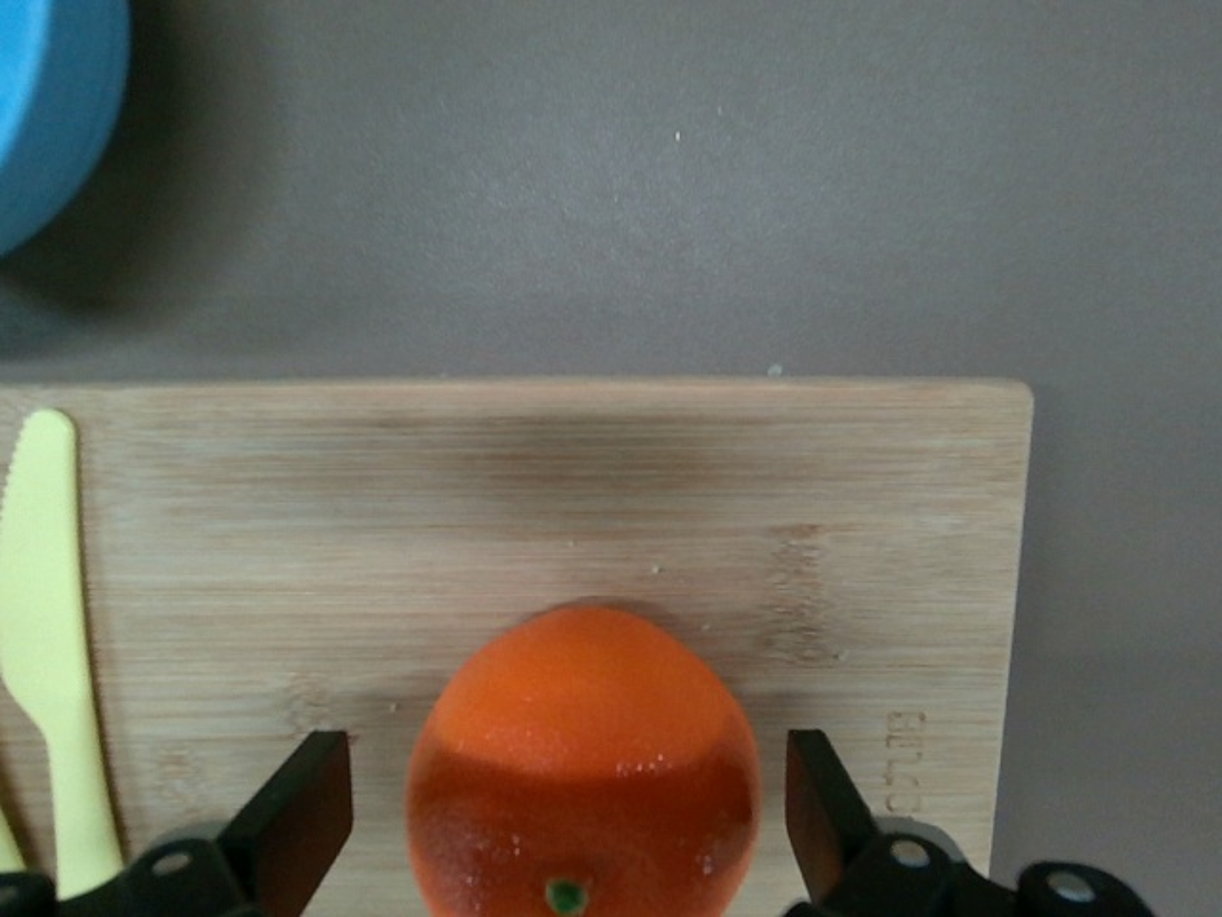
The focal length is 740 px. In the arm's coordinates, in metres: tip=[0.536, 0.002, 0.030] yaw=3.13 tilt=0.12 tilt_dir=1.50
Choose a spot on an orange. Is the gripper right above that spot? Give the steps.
Orange: pixel (583, 765)
Going straight down, the gripper lands at: (570, 746)
Error right in the picture ≈ 0.005 m
Error up in the picture ≈ 0.013 m (as if seen from straight overhead; perspective puts the point's pixel below the landing spot)
Picture right, in the arm's axes = (cos(yaw), sin(yaw)) = (cos(3.13), sin(3.13)) = (-1.000, 0.012)
Picture up, in the arm's axes = (-sin(yaw), cos(yaw)) = (-0.012, -1.000)
Move = error right · picture right + error up · picture up = 0.005 · (-1.000, 0.012) + 0.013 · (-0.012, -1.000) = (-0.005, -0.013) m
New position = tip + move = (0.536, 0.002) + (-0.005, -0.013) = (0.531, -0.011) m
Length of the move = √((-0.005)² + (-0.013)²) = 0.014 m
Lined up (within 0.02 m)? 0.014 < 0.02, so yes
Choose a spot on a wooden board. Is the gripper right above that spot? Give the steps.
Wooden board: pixel (575, 516)
Going straight down, the gripper lands at: (570, 746)
Error right in the picture ≈ 0.001 m
Error up in the picture ≈ 0.047 m
Picture right, in the arm's axes = (cos(yaw), sin(yaw)) = (cos(3.13), sin(3.13)) = (-1.000, 0.012)
Picture up, in the arm's axes = (-sin(yaw), cos(yaw)) = (-0.012, -1.000)
Move = error right · picture right + error up · picture up = 0.001 · (-1.000, 0.012) + 0.047 · (-0.012, -1.000) = (-0.002, -0.047) m
New position = tip + move = (0.536, 0.002) + (-0.002, -0.047) = (0.534, -0.045) m
Length of the move = √((-0.002)² + (-0.047)²) = 0.047 m
Lined up (within 0.02 m)? 0.047 ≥ 0.02, so no
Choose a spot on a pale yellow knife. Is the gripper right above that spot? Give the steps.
Pale yellow knife: pixel (52, 631)
Going straight down, the gripper lands at: (570, 746)
Error right in the picture ≈ -0.125 m
Error up in the picture ≈ 0.022 m
Picture right, in the arm's axes = (cos(yaw), sin(yaw)) = (cos(3.13), sin(3.13)) = (-1.000, 0.012)
Picture up, in the arm's axes = (-sin(yaw), cos(yaw)) = (-0.012, -1.000)
Move = error right · picture right + error up · picture up = -0.125 · (-1.000, 0.012) + 0.022 · (-0.012, -1.000) = (0.125, -0.024) m
New position = tip + move = (0.536, 0.002) + (0.125, -0.024) = (0.661, -0.022) m
Length of the move = √(0.125² + (-0.024)²) = 0.127 m
Lined up (within 0.02 m)? 0.127 ≥ 0.02, so no
